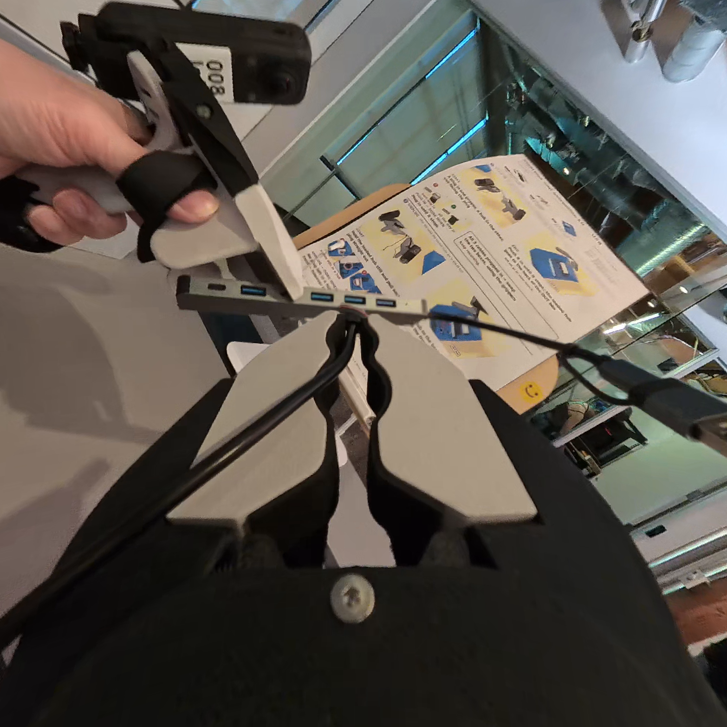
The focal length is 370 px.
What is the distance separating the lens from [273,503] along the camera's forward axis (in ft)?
0.222

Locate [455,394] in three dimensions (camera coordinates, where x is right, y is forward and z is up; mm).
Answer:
(22, 92, -7)

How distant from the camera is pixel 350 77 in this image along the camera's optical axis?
283.3 centimetres

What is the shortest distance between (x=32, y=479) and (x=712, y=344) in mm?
4310

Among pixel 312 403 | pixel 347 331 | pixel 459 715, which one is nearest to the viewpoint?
pixel 459 715

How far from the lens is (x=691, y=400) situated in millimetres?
164

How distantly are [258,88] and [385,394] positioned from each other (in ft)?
0.766

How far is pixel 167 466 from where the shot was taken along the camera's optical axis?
7.4 cm

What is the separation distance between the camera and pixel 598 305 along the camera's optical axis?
457mm

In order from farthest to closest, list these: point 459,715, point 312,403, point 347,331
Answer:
point 347,331 → point 312,403 → point 459,715

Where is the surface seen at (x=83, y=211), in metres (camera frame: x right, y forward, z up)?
(-0.133, 0.170, 0.072)

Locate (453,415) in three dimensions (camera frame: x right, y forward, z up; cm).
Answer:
(2.0, 8.6, -1.1)

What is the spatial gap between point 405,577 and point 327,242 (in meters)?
0.475

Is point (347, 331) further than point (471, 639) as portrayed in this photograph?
Yes

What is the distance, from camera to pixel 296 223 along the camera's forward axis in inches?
177.05

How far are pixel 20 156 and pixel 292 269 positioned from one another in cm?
12.1

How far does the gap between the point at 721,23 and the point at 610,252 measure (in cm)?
233.2

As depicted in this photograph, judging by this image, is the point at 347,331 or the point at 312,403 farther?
the point at 347,331

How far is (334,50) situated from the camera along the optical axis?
2.872 m

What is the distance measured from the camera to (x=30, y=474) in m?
0.257

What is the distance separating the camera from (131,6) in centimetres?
18.0

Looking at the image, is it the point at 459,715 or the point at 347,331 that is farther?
the point at 347,331

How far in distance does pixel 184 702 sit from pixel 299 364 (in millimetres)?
68
